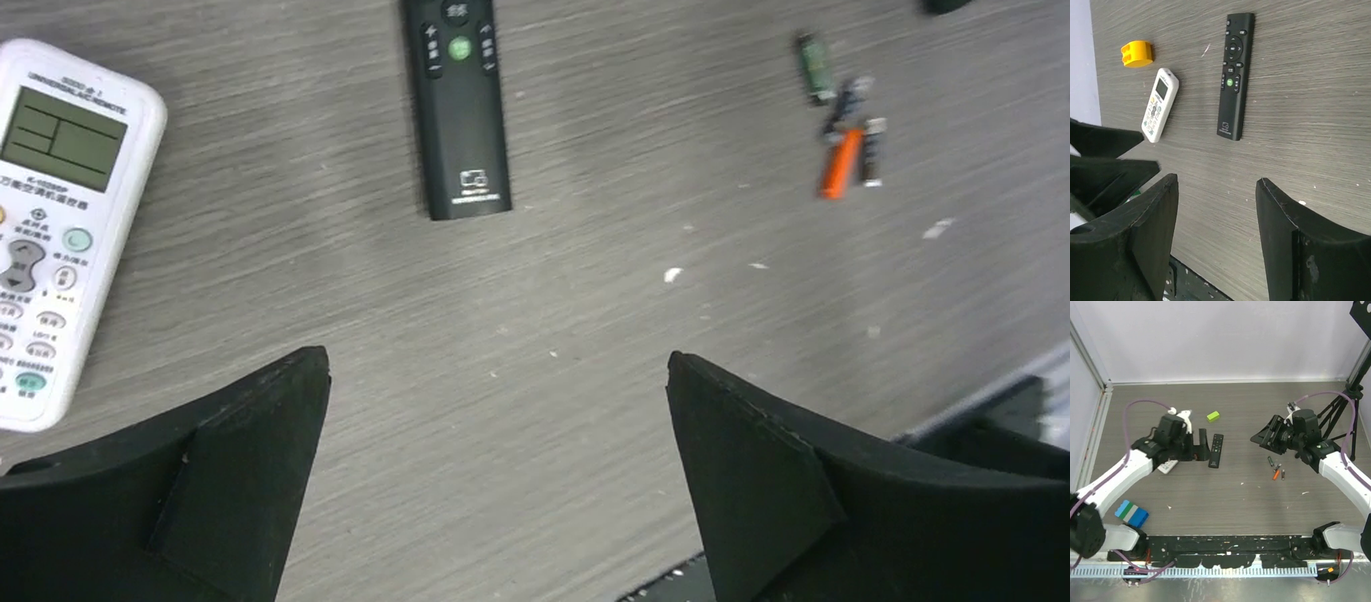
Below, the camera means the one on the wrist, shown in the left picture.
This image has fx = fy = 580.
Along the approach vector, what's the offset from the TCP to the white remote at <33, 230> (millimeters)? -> 58
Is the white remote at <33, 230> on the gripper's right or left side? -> left
